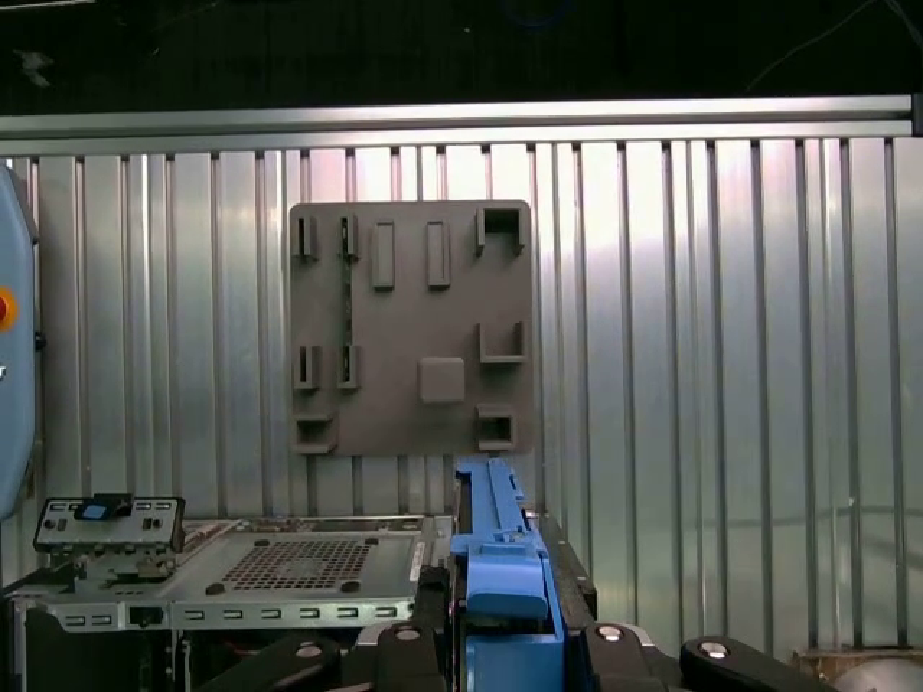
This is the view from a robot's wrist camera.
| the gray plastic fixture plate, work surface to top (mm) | 147 |
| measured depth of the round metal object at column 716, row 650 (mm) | 103 |
